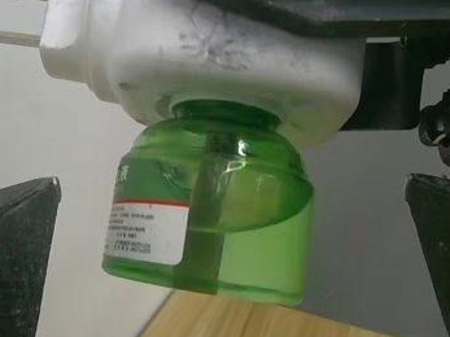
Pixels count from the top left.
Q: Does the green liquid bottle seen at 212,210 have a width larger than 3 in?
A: No
